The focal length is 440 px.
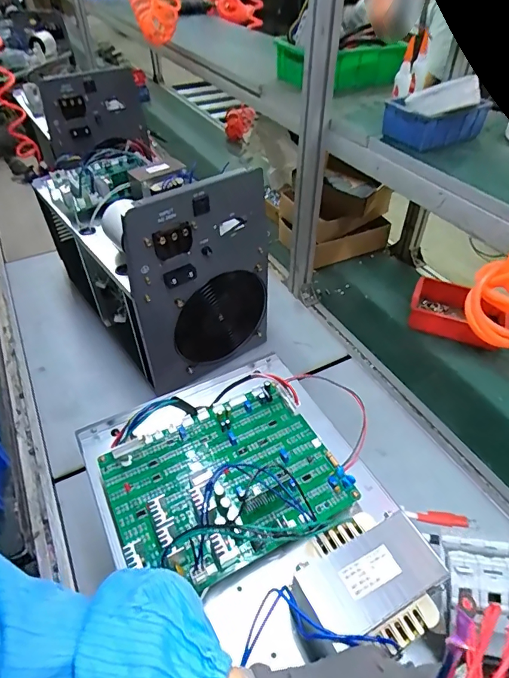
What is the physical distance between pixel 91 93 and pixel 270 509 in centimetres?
102.5

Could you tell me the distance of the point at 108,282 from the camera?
2.806 ft

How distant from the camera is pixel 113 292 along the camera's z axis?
876 mm

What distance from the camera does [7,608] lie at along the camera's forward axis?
0.237 m

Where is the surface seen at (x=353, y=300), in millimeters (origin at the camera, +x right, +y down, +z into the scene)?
(231, -90, 1021)

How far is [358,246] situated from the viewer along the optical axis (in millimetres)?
1128

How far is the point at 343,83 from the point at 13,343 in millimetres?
859

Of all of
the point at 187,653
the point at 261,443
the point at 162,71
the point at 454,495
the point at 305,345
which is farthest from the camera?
the point at 162,71

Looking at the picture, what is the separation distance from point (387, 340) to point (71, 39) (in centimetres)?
213.6

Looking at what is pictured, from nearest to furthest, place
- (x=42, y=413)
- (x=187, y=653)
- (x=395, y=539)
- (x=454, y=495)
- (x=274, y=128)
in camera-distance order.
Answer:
(x=187, y=653) → (x=395, y=539) → (x=454, y=495) → (x=42, y=413) → (x=274, y=128)

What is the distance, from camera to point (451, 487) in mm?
703

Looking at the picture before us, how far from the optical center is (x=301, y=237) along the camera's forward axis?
0.936m

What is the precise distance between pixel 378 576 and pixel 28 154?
4.651 feet

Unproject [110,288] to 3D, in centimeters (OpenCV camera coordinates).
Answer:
(-28.7, -10.0, 86.8)

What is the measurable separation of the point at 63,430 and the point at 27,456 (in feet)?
0.234

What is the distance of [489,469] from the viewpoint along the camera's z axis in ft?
2.361

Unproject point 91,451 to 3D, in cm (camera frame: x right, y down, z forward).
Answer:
(-17.8, 12.3, 47.8)

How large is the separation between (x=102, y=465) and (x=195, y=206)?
1.221 feet

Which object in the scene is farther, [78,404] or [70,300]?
[70,300]

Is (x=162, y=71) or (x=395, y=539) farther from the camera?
(x=162, y=71)

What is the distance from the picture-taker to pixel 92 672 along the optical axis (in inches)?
8.71

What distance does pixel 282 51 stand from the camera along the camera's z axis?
91.3cm

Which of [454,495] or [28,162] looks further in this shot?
[28,162]
